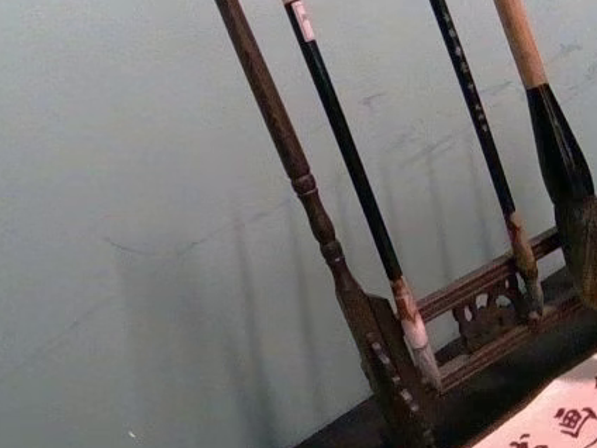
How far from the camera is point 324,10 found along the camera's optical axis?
1.260 ft

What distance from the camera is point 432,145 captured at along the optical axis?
1.394 feet

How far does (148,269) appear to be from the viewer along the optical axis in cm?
37.4

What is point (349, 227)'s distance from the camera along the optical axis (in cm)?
41.5

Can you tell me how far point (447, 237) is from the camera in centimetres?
43.7

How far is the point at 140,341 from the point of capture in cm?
37.9

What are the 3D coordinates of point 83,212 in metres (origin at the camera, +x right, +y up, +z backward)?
(-0.139, 0.008, -0.356)

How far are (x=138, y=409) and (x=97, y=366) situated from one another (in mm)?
42

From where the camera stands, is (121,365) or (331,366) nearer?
(121,365)

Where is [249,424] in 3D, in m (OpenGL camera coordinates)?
(-0.036, -0.147, -0.409)

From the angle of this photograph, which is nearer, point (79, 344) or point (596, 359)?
point (596, 359)

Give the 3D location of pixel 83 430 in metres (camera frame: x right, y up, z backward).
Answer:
(-0.146, -0.140, -0.376)

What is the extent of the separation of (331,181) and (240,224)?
0.074 meters

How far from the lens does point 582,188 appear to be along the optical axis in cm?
28.8

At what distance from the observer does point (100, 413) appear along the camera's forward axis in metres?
0.378

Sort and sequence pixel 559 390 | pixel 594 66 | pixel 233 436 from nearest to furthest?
pixel 559 390 → pixel 233 436 → pixel 594 66

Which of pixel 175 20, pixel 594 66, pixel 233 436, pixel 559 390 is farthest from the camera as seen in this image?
pixel 594 66

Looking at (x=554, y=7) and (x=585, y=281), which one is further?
(x=554, y=7)

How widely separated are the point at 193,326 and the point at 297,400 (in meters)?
0.099

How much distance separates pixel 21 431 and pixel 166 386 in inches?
3.80

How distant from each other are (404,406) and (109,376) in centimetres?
20.9

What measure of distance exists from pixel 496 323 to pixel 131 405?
0.810 feet

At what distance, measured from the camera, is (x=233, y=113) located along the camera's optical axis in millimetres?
376
